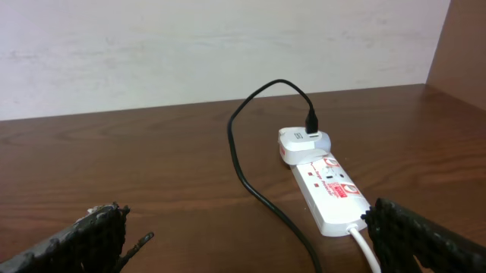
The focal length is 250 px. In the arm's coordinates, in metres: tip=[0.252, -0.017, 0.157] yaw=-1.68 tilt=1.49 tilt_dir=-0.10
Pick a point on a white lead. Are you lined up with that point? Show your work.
White lead: at (364, 246)
Spot straight below the gripper: below the picture
Error right in the picture ≈ 0.117 m
Error up in the picture ≈ 0.099 m
Picture right, in the arm's axes = (cos(yaw), sin(yaw)) = (cos(-1.68), sin(-1.68)) = (-0.109, -0.994)
Picture up, in the arm's axes = (-sin(yaw), cos(yaw)) = (0.994, -0.109)
Move = error right * picture right + error up * picture up = 0.117 * (-0.109, -0.994) + 0.099 * (0.994, -0.109) = (0.086, -0.127) m
New position = tip + move = (0.252, -0.017) + (0.086, -0.127) = (0.338, -0.144) m
Length of the move = sqrt(0.086^2 + (-0.127)^2) = 0.153 m
Lined up (within 0.02 m)? 0.153 >= 0.02, so no
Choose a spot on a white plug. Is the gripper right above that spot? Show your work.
White plug: at (302, 142)
Spot straight below the gripper: below the picture
Error right in the picture ≈ 0.077 m
Error up in the picture ≈ 0.231 m
Picture right, in the arm's axes = (cos(yaw), sin(yaw)) = (cos(-1.68), sin(-1.68)) = (-0.109, -0.994)
Picture up, in the arm's axes = (-sin(yaw), cos(yaw)) = (0.994, -0.109)
Move = error right * picture right + error up * picture up = 0.077 * (-0.109, -0.994) + 0.231 * (0.994, -0.109) = (0.221, -0.102) m
New position = tip + move = (0.252, -0.017) + (0.221, -0.102) = (0.473, -0.119) m
Length of the move = sqrt(0.221^2 + (-0.102)^2) = 0.243 m
Lined up (within 0.02 m)? 0.243 >= 0.02, so no
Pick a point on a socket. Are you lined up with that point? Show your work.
Socket: at (326, 189)
Spot straight below the gripper: below the picture
Error right in the picture ≈ 0.098 m
Error up in the picture ≈ 0.172 m
Picture right, in the arm's axes = (cos(yaw), sin(yaw)) = (cos(-1.68), sin(-1.68)) = (-0.109, -0.994)
Picture up, in the arm's axes = (-sin(yaw), cos(yaw)) = (0.994, -0.109)
Move = error right * picture right + error up * picture up = 0.098 * (-0.109, -0.994) + 0.172 * (0.994, -0.109) = (0.160, -0.116) m
New position = tip + move = (0.252, -0.017) + (0.160, -0.116) = (0.412, -0.133) m
Length of the move = sqrt(0.160^2 + (-0.116)^2) = 0.198 m
Lined up (within 0.02 m)? 0.198 >= 0.02, so no
